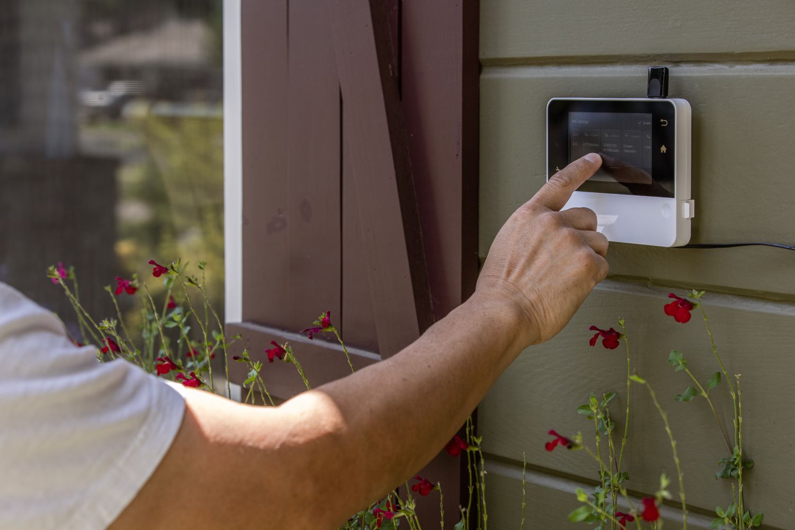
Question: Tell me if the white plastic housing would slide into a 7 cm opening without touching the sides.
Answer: No.

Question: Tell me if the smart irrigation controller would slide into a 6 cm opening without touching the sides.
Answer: No.

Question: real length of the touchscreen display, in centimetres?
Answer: 12.0 cm.

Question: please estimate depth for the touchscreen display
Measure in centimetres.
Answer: 112.7 cm.

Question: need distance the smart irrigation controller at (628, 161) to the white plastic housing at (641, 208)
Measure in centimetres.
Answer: 4.3 cm.

